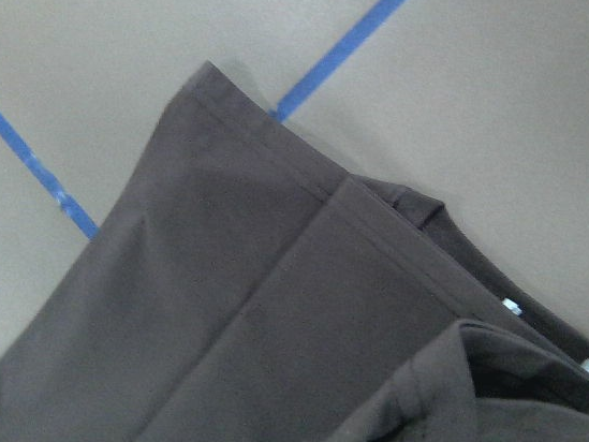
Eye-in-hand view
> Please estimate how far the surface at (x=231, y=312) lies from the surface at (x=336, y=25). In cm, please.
~17.1 cm
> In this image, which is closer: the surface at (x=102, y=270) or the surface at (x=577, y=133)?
The surface at (x=577, y=133)
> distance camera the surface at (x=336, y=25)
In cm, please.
~27.0 cm
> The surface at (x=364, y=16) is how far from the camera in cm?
~26.6 cm
